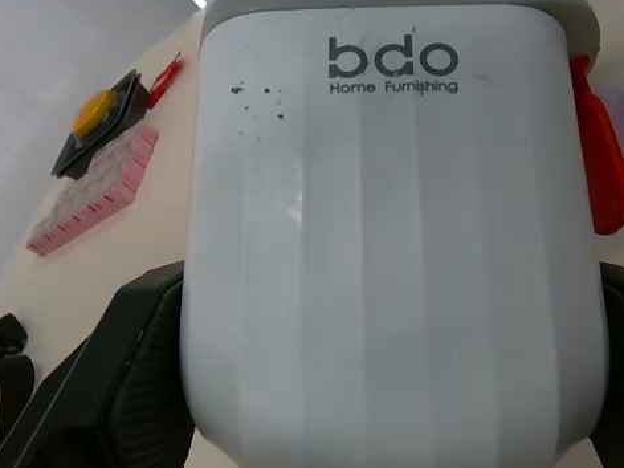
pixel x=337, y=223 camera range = 0.069m
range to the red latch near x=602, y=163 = 0.090m
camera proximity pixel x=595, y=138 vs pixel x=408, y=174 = pixel x=408, y=174
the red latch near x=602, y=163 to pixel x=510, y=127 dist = 0.030m
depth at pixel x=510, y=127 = 0.071m
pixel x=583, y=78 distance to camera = 0.089m
